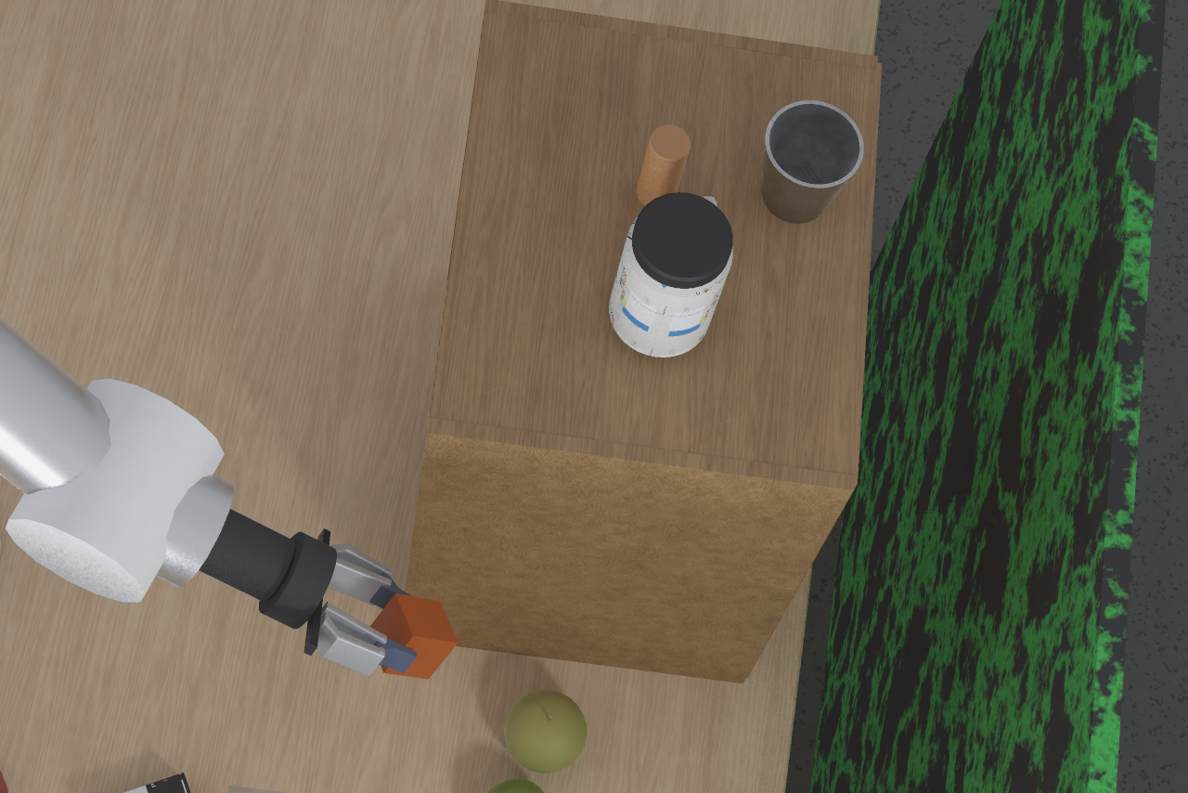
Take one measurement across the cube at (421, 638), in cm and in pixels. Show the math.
Real size ≈ 5.7 cm
Opposite edges: (378, 631), (456, 644)
Size in the image = √((456 - 378)² + (644 - 631)²) = 79 px
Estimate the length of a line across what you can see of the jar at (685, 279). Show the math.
Real size ≈ 7.3 cm
Opposite edges: (621, 258), (721, 291)
Size in the image = √((721 - 621)² + (291 - 258)²) = 105 px
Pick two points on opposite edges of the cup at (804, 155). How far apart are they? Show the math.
Real size ≈ 8.9 cm
Opposite edges: (766, 203), (841, 110)
Size in the image = √((841 - 766)² + (203 - 110)²) = 119 px
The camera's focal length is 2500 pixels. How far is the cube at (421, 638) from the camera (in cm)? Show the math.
Distance from the camera = focal length × real size / size in the image = 2500 × 5.7 / 79 = 180.4 cm
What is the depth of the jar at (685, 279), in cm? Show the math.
Distance from the camera = focal length × real size / size in the image = 2500 × 7.3 / 105 = 173.8 cm
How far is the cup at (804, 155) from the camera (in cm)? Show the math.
Distance from the camera = focal length × real size / size in the image = 2500 × 8.9 / 119 = 187.0 cm
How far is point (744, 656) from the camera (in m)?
2.158
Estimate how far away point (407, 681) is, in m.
2.190
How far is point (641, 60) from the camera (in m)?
1.927
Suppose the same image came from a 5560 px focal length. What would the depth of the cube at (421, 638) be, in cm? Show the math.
Distance from the camera = focal length × real size / size in the image = 5560 × 5.7 / 79 = 401.2 cm
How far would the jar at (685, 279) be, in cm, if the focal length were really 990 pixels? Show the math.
Distance from the camera = focal length × real size / size in the image = 990 × 7.3 / 105 = 68.8 cm
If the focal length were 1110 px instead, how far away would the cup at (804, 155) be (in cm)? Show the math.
Distance from the camera = focal length × real size / size in the image = 1110 × 8.9 / 119 = 83.0 cm
